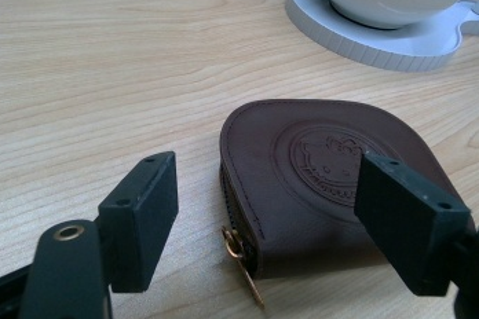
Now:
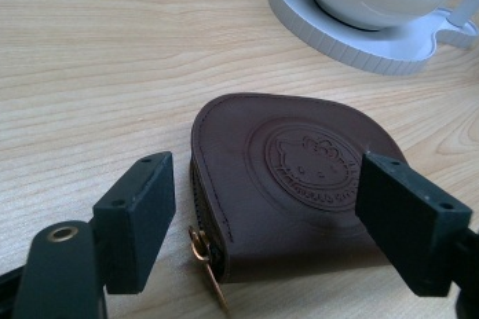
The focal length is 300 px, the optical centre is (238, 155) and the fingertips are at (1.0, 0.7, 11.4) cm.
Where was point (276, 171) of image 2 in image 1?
[302, 171]
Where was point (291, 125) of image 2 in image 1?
[314, 127]
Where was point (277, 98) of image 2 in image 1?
[299, 102]
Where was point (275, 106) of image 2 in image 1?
[299, 110]
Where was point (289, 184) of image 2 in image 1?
[315, 183]
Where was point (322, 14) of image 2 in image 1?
[340, 18]
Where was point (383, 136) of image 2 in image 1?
[408, 133]
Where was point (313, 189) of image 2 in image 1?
[338, 186]
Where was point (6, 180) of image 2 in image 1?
[58, 192]
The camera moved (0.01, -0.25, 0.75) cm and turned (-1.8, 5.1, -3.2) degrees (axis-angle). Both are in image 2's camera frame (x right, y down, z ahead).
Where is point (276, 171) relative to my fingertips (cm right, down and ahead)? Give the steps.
Match in image 1: (302, 171)
Lens distortion: small
Without the rotation = (302, 171) rotated by (1.8, -5.1, 3.2) degrees = (274, 164)
Shift in y = 164 − 171 = -7 px, too small to triangulate
Estimated depth ≈ 12.4 cm
Right of the camera = (x − centre x) × depth / focal length = (276 − 238) × 12.4 / 300 = 1.6 cm
Down from the camera = (y − centre y) × depth / focal length = (171 − 155) × 12.4 / 300 = 0.7 cm
From the fingertips = (right, down, depth) − fingertips = (1.6, 0.7, 12.4) − (1.0, 0.7, 11.4) = (0.6, 0.0, 1.0) cm
Between the fingers? maybe
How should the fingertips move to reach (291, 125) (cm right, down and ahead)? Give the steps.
Match in image 1: (314, 127)
Lens distortion: small
Without the rotation = (314, 127) rotated by (1.8, -5.1, 3.2) degrees = (288, 122)
Shift in x = 288 − 291 = -3 px, too small to triangulate
Estimated depth ≈ 14.5 cm
Right of the camera = (x − centre x) × depth / focal length = (291 − 238) × 14.5 / 300 = 2.6 cm
Down from the camera = (y − centre y) × depth / focal length = (125 − 155) × 14.5 / 300 = -1.4 cm
From the fingertips = (right, down, depth) − fingertips = (2.6, -1.4, 14.5) − (1.0, 0.7, 11.4) = (1.6, -2.1, 3.1) cm
Between the fingers? no
